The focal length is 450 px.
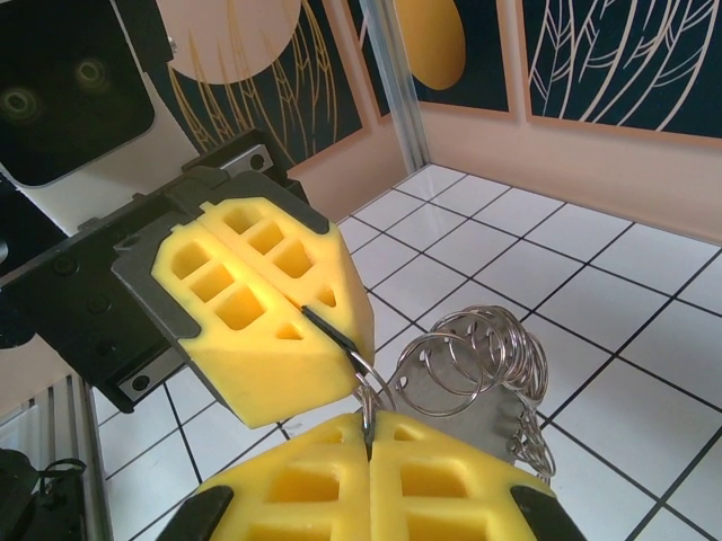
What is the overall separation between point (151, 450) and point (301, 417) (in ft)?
0.641

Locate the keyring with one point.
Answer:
[480,349]

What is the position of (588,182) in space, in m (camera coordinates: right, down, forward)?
(0.320, -0.131, 0.623)

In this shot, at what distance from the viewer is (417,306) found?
0.580 meters

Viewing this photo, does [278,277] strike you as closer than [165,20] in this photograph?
Yes

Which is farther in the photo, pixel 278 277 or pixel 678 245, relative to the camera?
pixel 678 245

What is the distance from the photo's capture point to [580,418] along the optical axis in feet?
1.312

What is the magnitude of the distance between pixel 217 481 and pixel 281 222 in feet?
0.246

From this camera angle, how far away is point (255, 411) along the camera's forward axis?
113 mm

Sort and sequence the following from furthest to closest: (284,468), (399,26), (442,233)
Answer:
(399,26) → (442,233) → (284,468)

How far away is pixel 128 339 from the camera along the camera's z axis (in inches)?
5.81

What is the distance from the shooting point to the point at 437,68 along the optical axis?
29.34 inches

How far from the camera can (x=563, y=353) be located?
1.501 ft

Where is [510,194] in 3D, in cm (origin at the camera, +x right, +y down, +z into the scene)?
(23.8, -12.9, 70.8)

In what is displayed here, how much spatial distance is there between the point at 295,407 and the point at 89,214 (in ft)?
0.295

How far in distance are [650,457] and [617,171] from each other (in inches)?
14.66

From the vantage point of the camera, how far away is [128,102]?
0.128 m

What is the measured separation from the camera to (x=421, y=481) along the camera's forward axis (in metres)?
0.070
